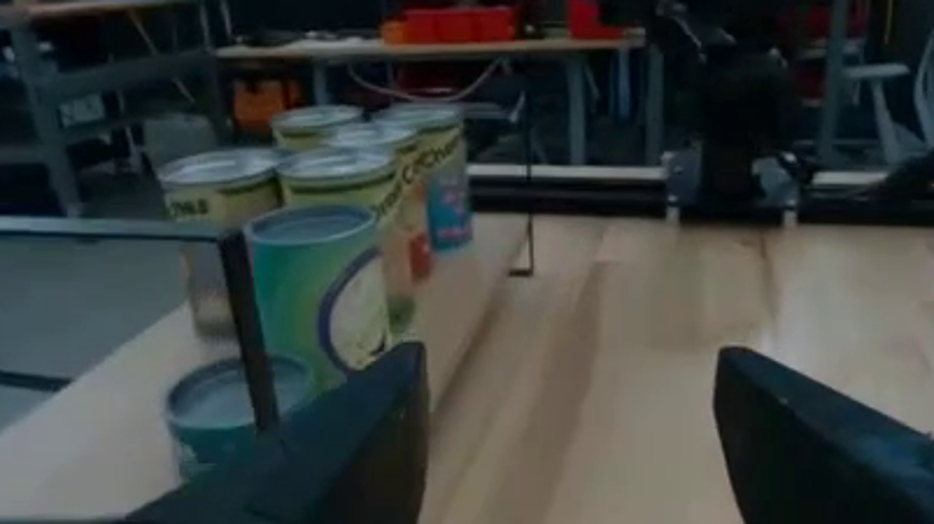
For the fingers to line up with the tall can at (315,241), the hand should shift 105 mm left.
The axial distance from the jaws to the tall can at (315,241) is 234 mm.
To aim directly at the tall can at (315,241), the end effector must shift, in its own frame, down.
